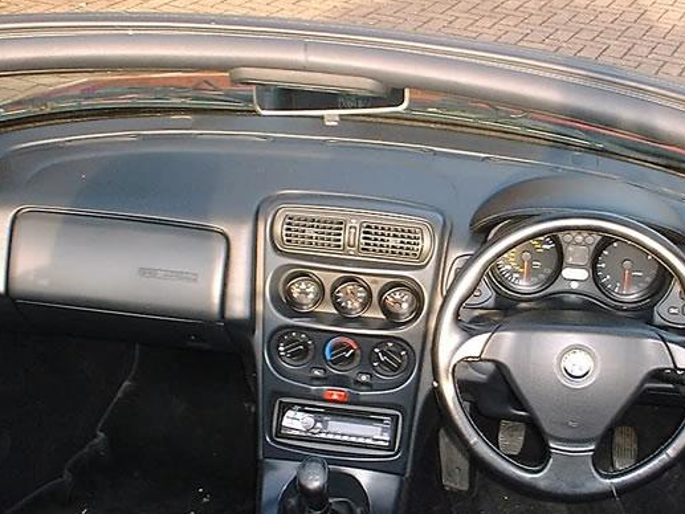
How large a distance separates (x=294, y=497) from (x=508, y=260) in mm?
841

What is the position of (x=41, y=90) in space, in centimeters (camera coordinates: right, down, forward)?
(-88, -49, 317)

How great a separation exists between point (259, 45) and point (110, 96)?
108 cm

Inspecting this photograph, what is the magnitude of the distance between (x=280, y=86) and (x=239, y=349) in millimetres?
1089

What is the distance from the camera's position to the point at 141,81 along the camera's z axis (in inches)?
119

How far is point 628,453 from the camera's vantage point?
3.23 meters

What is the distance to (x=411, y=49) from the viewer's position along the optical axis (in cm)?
211

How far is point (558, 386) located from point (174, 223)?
1161 mm

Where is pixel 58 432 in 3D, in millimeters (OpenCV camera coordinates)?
(-950, 590, 3561)

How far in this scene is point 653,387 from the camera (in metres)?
2.74

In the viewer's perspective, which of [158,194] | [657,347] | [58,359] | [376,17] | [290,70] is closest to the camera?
[290,70]

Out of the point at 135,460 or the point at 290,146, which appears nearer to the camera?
the point at 290,146

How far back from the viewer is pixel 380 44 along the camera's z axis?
2.13 metres

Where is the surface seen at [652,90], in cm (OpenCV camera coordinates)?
(61, -33, 206)

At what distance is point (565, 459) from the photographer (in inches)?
103

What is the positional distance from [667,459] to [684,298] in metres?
0.40

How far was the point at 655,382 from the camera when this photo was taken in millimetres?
2706

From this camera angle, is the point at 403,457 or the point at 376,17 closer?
the point at 403,457

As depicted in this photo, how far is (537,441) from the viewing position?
326cm

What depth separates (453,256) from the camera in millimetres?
2800

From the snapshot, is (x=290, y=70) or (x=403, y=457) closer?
(x=290, y=70)

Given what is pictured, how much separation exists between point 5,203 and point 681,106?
1903 millimetres

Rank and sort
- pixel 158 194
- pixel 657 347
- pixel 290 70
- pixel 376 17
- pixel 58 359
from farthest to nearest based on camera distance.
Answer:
pixel 376 17 → pixel 58 359 → pixel 158 194 → pixel 657 347 → pixel 290 70
